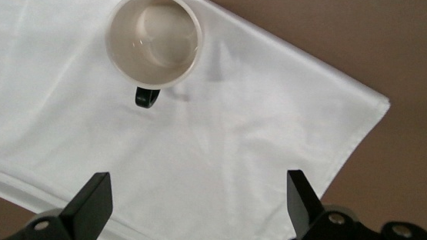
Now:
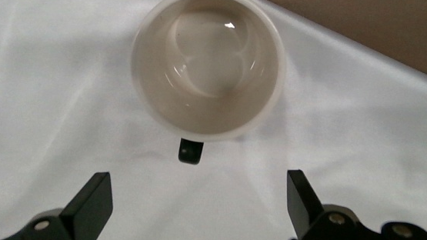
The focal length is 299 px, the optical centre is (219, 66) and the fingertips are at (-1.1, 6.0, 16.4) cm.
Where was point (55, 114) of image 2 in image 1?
[54, 73]
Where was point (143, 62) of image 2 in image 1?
[116, 38]
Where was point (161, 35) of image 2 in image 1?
[133, 20]
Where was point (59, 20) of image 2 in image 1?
[61, 5]
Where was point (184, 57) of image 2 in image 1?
[149, 37]
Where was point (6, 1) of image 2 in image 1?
out of view
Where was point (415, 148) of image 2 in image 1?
[313, 114]
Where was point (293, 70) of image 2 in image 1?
[226, 52]
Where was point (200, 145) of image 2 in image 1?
[151, 94]
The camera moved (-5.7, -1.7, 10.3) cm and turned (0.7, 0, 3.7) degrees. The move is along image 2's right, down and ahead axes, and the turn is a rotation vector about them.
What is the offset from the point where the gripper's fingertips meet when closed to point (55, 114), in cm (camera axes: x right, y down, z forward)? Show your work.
Match in image 1: (54, 73)
Lens distortion: small
Without the rotation = (54, 73) rotated by (-0.7, 0, -3.7) degrees = (55, 87)
Shift in y = 87 − 114 = -27 px
Pixels from centre = 87 − 66 = 21 px
Depth = (focal length × move down − pixels from centre × move ahead) / shift = (299 × (-1.7) − 21 × 10.3) / (-27) = (-508.3 − 216.3) / (-27) = -724.6 / (-27) = 26.8 cm
Right of the camera = (x − centre x) × depth / focal length = (55 − 219) × 26.8 / 299 = -14.7 cm
Down from the camera = (y − centre y) × depth / focal length = (114 − 66) × 26.8 / 299 = 4.3 cm
Offset = (right, down, depth) − fingertips = (-14.7, 4.3, 26.8) − (-1.1, 6.0, 16.4) = (-13.6, -1.7, 10.4) cm
Between the fingers? no
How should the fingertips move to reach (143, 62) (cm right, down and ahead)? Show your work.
Match in image 1: (116, 38)
Lens distortion: small
Without the rotation = (116, 38) rotated by (-0.7, 0, -3.7) degrees = (115, 48)
Shift in x = 115 − 143 = -28 px
Pixels from centre = 115 − 219 = -104 px
Depth = (focal length × move right − pixels from centre × move ahead) / shift = (299 × (-5.7) − (-104) × 10.3) / (-28) = (-1704.3 − (-1071.2)) / (-28) = -633.1 / (-28) = 22.6 cm
Right of the camera = (x − centre x) × depth / focal length = (143 − 219) × 22.6 / 299 = -5.7 cm
Down from the camera = (y − centre y) × depth / focal length = (62 − 66) × 22.6 / 299 = -0.3 cm
Offset = (right, down, depth) − fingertips = (-5.7, -0.3, 22.6) − (-1.1, 6.0, 16.4) = (-4.6, -6.3, 6.2) cm
Between the fingers? no
